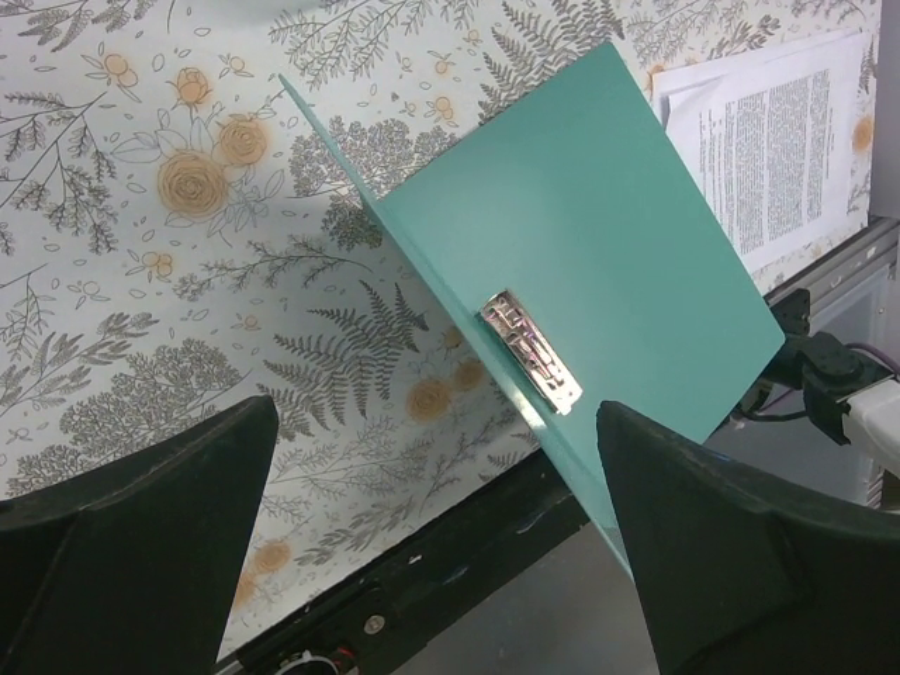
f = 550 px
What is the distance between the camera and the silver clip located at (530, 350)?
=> approx. 39.6cm
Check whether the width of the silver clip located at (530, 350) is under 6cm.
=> yep
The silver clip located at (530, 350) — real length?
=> approx. 10.0cm
